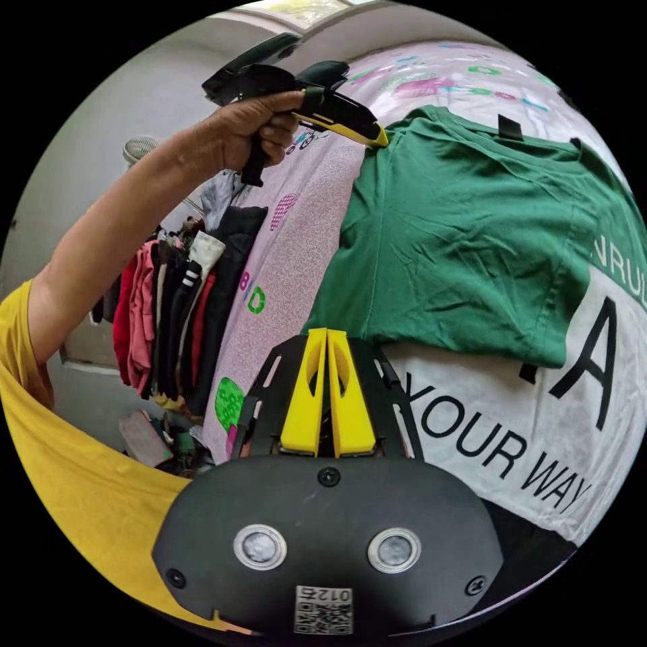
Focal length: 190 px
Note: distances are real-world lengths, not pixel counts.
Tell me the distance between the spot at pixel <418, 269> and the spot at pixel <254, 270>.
~31.9 centimetres
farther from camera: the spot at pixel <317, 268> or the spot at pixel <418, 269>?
The spot at pixel <317, 268>
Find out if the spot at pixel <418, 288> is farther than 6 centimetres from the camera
Yep
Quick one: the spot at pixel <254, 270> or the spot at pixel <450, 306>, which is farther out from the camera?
The spot at pixel <254, 270>
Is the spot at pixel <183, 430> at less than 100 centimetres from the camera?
Nope
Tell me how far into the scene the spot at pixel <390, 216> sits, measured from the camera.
~15.4 centimetres
